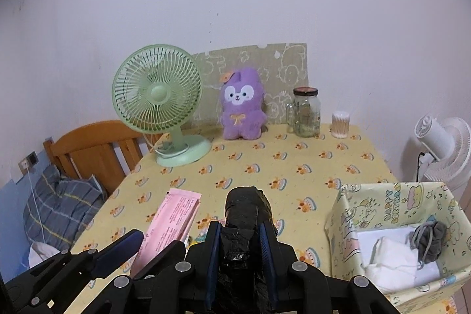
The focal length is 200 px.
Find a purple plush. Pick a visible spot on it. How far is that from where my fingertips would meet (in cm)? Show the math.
Where the fingertips would meet: pixel (241, 232), depth ≈ 12.9 cm
Purple plush: pixel (242, 119), depth ≈ 57.7 cm
Forward = object depth - fingertip depth = 57.7 - 12.9 = 44.8 cm
Right of the fingertips ≈ 0.6 cm
Down from the fingertips ≈ -20.3 cm
Distance = √(forward² + right² + down²) = √(44.8² + 0.6² + (-20.3)²) = 49.2 cm
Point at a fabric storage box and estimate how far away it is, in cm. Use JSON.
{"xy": [361, 207], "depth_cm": 23.9}
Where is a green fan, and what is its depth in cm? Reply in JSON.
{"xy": [158, 86], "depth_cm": 37.7}
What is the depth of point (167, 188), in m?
0.457
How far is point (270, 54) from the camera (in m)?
0.553
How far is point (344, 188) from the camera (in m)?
0.227
